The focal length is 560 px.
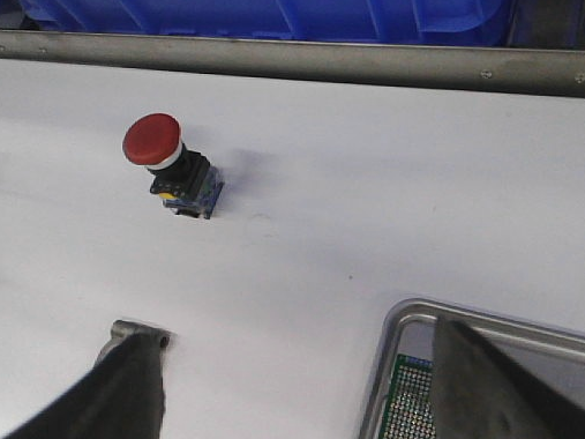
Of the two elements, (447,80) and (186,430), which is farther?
(447,80)

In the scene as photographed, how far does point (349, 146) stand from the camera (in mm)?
381

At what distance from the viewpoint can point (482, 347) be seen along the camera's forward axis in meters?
0.10

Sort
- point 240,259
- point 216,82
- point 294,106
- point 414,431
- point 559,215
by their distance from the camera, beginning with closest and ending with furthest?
point 414,431 → point 559,215 → point 240,259 → point 294,106 → point 216,82

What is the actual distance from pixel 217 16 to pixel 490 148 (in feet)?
0.71

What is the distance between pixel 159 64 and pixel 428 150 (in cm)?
24.7

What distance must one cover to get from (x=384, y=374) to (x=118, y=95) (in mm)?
322

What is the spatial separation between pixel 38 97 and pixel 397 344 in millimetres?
389

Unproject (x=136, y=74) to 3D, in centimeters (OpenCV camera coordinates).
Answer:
(-13.3, -12.3, 48.2)

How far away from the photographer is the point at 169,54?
46.1 centimetres

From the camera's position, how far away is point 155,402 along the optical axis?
0.11 m

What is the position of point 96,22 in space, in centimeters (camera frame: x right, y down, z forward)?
(-16.5, -16.5, 47.7)

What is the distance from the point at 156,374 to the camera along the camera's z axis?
4.37 inches

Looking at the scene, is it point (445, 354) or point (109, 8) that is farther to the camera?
point (109, 8)

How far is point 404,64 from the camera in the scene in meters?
0.38

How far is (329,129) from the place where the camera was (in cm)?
39.2

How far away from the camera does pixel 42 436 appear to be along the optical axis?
7.8 cm

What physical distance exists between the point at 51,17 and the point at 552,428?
1.683 feet

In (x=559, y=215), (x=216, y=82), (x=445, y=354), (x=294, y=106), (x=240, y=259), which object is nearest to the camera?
(x=445, y=354)

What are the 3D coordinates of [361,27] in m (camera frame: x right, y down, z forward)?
(0.046, -0.128, 0.377)

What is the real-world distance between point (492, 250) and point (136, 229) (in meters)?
0.24

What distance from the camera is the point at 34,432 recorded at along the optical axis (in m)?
0.08

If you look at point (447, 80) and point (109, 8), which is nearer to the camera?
point (447, 80)
